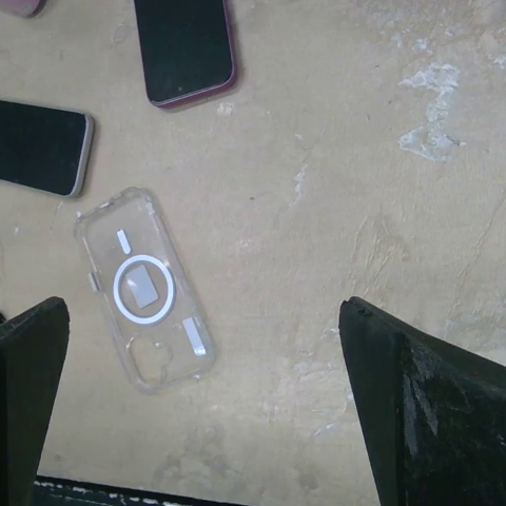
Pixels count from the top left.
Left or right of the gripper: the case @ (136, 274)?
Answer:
left
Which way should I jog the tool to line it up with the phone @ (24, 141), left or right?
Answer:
left
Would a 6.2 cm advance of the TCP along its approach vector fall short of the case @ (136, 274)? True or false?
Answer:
true
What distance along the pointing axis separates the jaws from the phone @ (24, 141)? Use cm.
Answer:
roughly 24.6 cm
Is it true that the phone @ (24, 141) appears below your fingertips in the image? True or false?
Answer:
false
